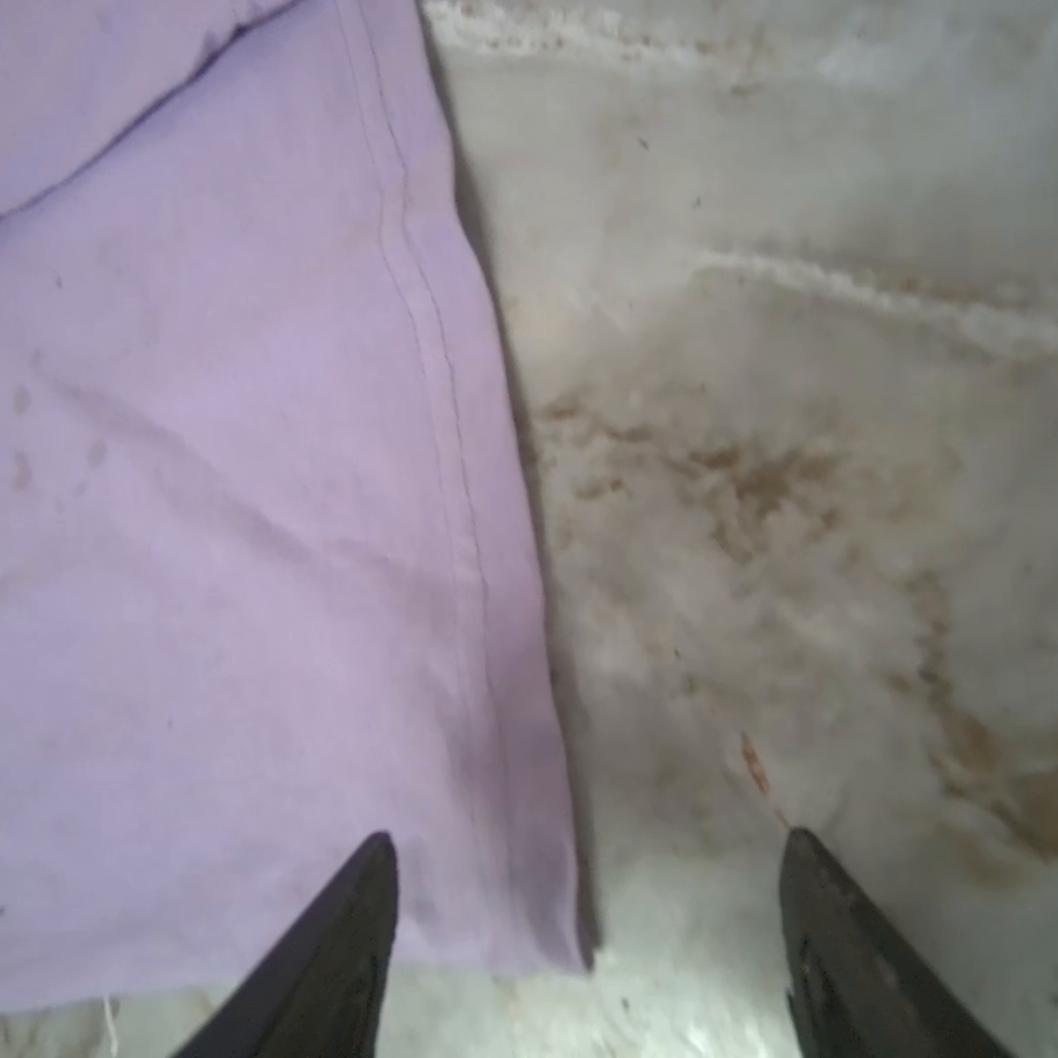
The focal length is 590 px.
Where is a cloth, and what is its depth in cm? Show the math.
Location: (152, 592)
Endpoints: (90, 161), (169, 986)
Apparent span = √((169 - 90)² + (986 - 161)²) = 829 px
Actual span ≈ 20.9 cm
Depth = focal length · actual span / apparent span = 590 · 20.9 / 829 = 14.9 cm
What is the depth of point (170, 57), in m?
0.163
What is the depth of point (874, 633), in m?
0.096
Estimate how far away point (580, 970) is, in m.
0.109
